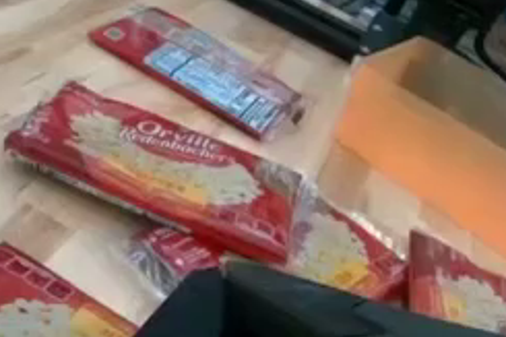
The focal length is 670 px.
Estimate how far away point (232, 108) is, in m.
0.511
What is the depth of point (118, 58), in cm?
53.4
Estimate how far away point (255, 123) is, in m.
0.507
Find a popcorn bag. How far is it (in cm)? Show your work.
Pixel: (149, 38)
Edge pixels: (118, 18), (293, 123)
Size in the image = sqrt((293 - 118)^2 + (123 - 18)^2) = 204 px
True size: about 17.0 cm
Distance = focal length * true size / size in the image = 670 * 17.0 / 204 = 55.8 cm
